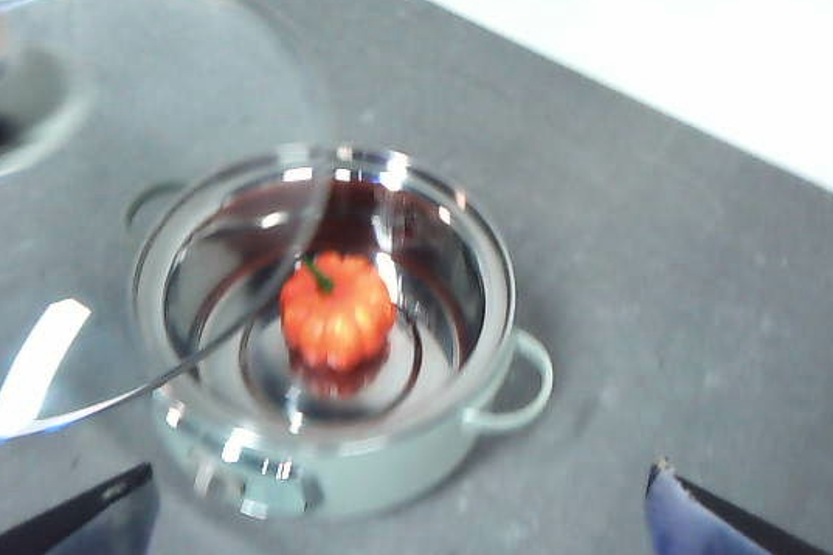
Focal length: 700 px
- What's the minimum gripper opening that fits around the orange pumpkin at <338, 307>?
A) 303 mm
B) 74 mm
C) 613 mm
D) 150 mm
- B)
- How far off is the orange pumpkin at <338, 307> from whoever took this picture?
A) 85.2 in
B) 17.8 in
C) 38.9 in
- B)
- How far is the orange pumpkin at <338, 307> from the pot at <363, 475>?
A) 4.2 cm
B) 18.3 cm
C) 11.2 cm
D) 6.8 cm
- C)
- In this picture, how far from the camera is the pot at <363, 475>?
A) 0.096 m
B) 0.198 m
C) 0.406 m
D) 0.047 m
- C)
